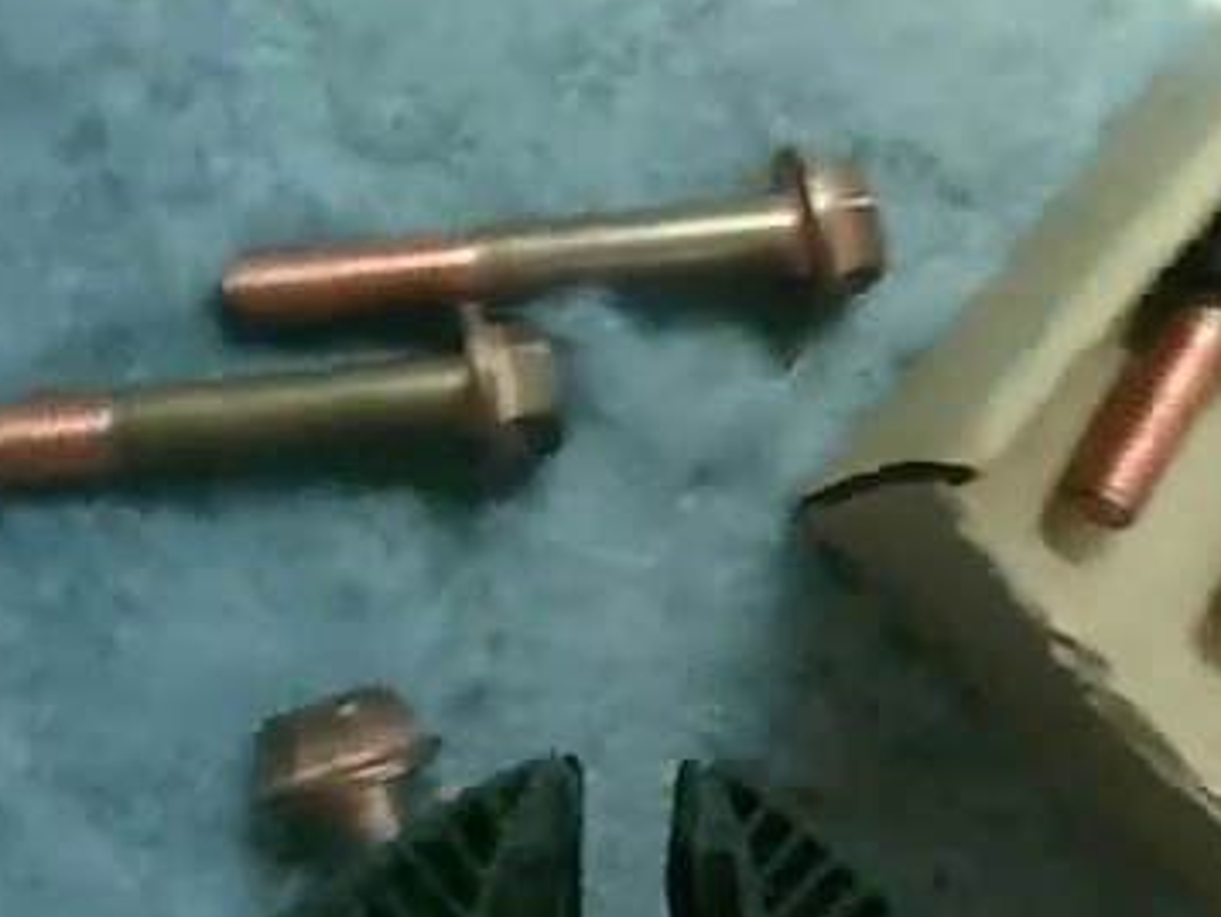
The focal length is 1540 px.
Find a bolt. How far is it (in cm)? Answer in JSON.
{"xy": [808, 230], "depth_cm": 17.7}
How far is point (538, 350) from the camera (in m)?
0.167
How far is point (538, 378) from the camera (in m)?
0.167
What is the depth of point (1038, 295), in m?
0.161
